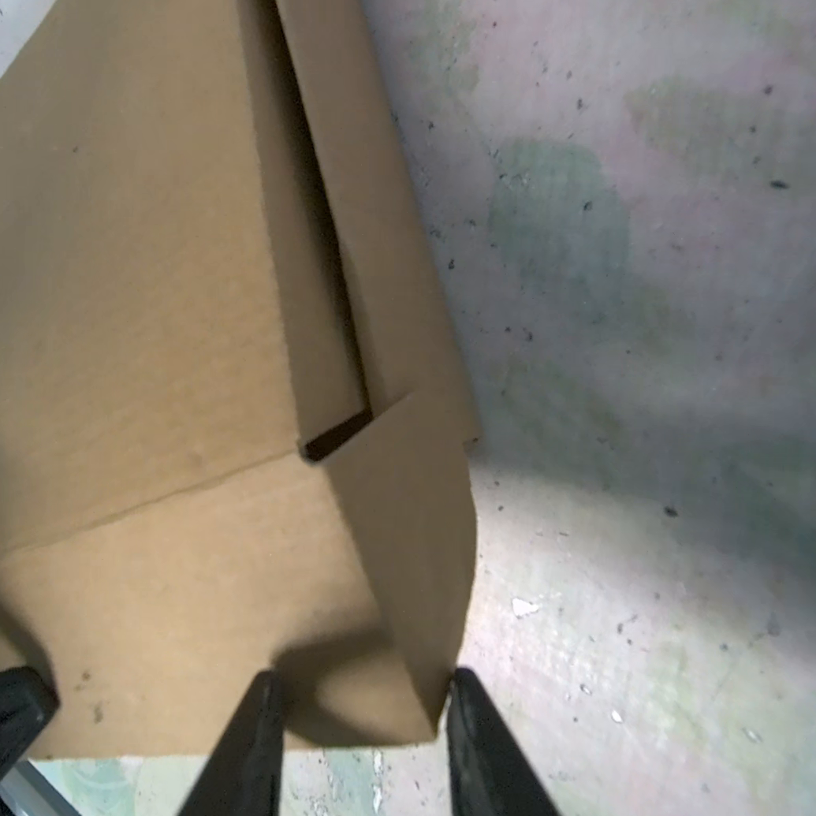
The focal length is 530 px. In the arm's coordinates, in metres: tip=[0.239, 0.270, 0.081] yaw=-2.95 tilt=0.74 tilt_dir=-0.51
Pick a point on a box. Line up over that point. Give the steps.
Box: at (199, 510)
Going straight down, the gripper lands at: (351, 699)
Error right in the image ≈ -0.023 m
Error up in the image ≈ 0.031 m
Image right, in the arm's axes = (cos(yaw), sin(yaw)) = (cos(-2.95), sin(-2.95)) = (-0.982, -0.190)
Image up, in the arm's axes = (-sin(yaw), cos(yaw)) = (0.190, -0.982)
Move = error right × image right + error up × image up = -0.023 × (-0.982, -0.190) + 0.031 × (0.190, -0.982) = (0.028, -0.026) m
Target = tip + move = (0.239, 0.270) + (0.028, -0.026) = (0.267, 0.244) m
Length of the move = √(0.028² + (-0.026)²) = 0.038 m
Already lined up (within 0.02 m)? 0.038 ≥ 0.02, so no
